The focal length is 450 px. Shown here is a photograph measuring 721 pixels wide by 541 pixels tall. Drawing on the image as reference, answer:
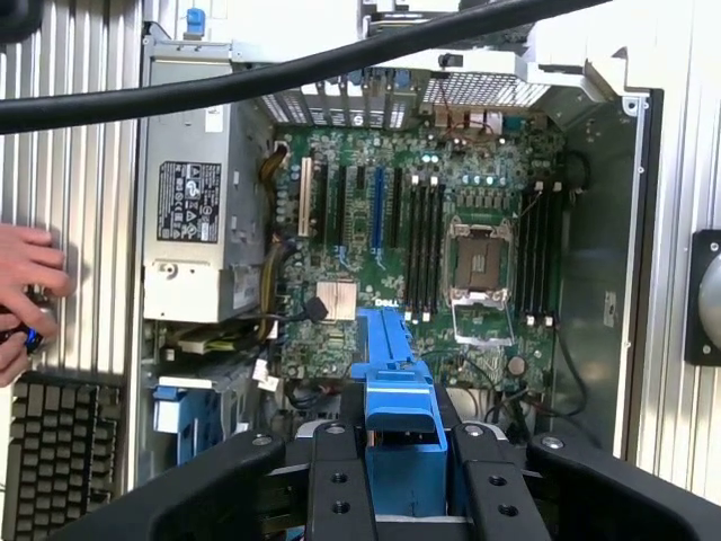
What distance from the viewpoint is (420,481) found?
0.354ft

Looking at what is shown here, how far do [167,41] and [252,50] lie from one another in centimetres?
7.2

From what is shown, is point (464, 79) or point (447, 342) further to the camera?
point (447, 342)

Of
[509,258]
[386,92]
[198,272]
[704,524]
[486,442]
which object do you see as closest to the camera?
[704,524]

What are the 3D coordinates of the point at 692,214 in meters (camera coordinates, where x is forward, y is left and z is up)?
(0.518, -0.392, 0.072)

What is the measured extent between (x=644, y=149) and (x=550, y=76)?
95 mm

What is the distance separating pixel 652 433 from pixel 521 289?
0.24m

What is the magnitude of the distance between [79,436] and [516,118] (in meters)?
0.61

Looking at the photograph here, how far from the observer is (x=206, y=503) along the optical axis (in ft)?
0.28

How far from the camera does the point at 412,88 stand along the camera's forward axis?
0.39 metres

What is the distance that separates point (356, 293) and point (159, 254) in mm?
220

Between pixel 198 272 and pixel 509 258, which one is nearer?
pixel 198 272

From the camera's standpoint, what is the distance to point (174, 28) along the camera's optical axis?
0.51 metres

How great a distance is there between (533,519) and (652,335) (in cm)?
55.6

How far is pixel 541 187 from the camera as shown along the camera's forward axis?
481 millimetres

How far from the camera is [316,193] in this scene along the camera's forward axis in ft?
1.64

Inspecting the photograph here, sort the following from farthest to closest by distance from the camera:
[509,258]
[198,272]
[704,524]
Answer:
[509,258] → [198,272] → [704,524]

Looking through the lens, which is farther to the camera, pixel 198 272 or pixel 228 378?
pixel 228 378

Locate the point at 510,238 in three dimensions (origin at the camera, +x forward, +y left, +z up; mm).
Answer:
(498, -170, 42)

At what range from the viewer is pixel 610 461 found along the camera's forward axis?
93mm

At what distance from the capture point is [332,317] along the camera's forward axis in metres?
0.50

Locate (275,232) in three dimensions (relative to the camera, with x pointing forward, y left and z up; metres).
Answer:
(0.476, 0.091, 0.046)

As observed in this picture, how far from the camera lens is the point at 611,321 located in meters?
0.38
